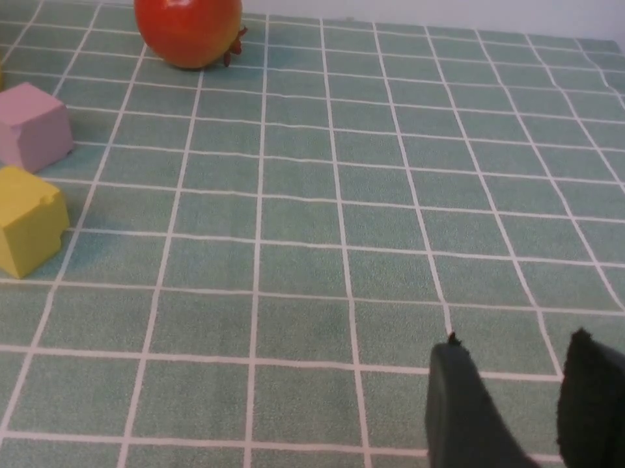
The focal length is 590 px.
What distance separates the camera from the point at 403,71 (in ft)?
1.599

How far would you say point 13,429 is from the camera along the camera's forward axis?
0.734 ft

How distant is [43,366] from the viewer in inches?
9.68

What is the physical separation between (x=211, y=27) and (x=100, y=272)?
0.204 metres

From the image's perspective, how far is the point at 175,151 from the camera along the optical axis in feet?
1.216

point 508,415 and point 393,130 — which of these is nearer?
point 508,415

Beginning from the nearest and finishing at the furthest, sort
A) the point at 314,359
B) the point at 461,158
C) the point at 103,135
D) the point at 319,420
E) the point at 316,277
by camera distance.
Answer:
the point at 319,420
the point at 314,359
the point at 316,277
the point at 103,135
the point at 461,158

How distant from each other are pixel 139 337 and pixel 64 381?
0.036 meters

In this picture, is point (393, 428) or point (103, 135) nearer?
point (393, 428)

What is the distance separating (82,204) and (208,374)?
0.438 feet

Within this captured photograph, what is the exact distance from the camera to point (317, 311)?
0.288 metres

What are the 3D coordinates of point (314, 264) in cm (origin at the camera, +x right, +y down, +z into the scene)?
(0.1, 1.6, 31.1)

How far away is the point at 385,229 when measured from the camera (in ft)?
1.114

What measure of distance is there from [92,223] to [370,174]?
0.171 meters

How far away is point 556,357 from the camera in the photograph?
28.6 centimetres

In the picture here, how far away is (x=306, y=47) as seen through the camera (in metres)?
0.497

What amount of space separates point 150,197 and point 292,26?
0.261 meters

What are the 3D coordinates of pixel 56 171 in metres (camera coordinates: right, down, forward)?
(-0.150, -0.037, 0.342)

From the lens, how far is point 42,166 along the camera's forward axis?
0.339 meters

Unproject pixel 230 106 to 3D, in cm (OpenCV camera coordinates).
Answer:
(-5.8, -9.1, 41.7)

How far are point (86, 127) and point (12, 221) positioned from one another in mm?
134

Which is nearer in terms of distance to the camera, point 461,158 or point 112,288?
point 112,288

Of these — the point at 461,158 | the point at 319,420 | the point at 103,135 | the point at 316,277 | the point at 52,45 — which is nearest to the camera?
the point at 319,420
